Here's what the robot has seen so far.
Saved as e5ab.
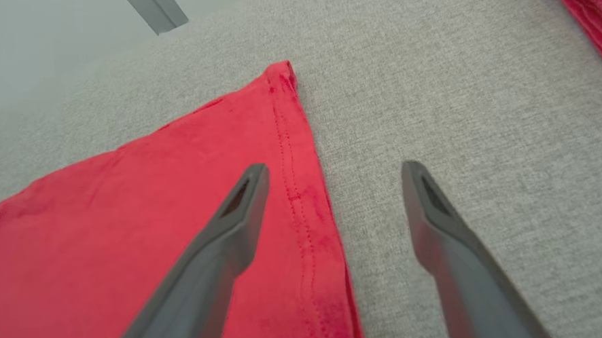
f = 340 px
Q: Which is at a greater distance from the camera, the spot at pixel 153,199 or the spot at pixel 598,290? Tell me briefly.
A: The spot at pixel 153,199, I'd say.
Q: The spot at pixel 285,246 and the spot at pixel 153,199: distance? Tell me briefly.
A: The distance is about 8.6 cm.
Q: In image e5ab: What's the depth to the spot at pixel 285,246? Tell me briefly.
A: Roughly 14.5 cm from the viewpoint.
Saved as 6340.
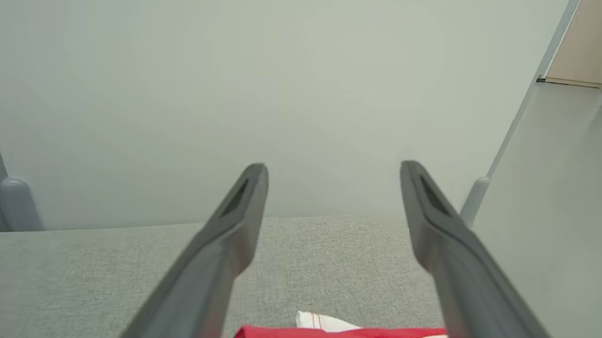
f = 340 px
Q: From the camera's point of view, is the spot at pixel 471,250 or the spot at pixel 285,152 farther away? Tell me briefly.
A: The spot at pixel 285,152.
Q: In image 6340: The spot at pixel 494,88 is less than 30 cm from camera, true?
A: nope
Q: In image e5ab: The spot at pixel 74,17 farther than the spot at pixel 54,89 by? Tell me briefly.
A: The gap is 25.3 cm.
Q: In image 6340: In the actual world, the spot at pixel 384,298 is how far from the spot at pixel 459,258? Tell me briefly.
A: Looks like 26.8 cm.
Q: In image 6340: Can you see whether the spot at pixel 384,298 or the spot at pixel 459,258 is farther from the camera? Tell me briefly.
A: The spot at pixel 384,298 lies farther out.
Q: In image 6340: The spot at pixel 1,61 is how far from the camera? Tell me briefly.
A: Maybe 46.9 cm.
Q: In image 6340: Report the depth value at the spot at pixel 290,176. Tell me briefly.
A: Estimated at 66.6 cm.
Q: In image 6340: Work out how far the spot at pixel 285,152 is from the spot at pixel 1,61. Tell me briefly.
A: Around 44.1 cm.
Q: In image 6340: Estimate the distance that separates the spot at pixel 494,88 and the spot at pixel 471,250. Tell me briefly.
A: ~71.2 cm
